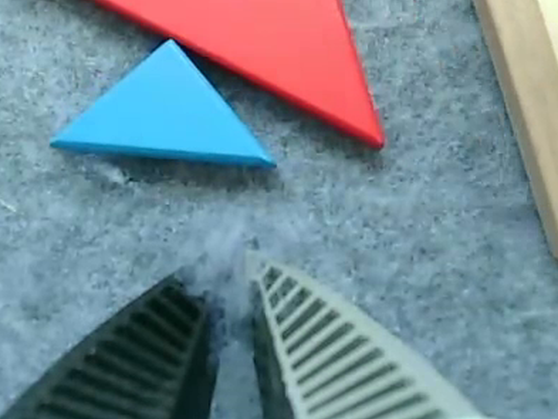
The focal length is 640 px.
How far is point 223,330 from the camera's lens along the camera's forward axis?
0.132 m

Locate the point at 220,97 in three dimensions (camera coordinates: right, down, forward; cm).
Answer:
(-1.2, -2.3, 13.0)

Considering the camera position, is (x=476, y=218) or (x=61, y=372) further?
(x=476, y=218)

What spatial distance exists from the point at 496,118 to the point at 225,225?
0.061 metres

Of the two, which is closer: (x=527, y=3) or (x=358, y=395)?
(x=358, y=395)

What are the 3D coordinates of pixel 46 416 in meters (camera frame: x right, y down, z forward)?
(-0.030, 0.027, 0.086)

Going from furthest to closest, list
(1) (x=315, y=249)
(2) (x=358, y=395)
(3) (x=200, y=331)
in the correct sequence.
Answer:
1. (1) (x=315, y=249)
2. (3) (x=200, y=331)
3. (2) (x=358, y=395)

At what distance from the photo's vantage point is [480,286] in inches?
5.21

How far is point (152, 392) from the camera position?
0.314ft

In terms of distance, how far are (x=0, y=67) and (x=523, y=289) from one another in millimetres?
123

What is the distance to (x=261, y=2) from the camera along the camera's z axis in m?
0.129

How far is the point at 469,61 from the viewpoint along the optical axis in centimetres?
13.4

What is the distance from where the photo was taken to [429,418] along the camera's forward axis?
85 mm

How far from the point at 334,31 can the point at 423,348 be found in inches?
2.62

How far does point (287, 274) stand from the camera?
12.0 cm

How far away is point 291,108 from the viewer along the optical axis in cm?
13.7

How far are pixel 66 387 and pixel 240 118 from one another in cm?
6.8

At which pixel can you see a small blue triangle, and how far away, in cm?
(163, 114), 13.0 cm
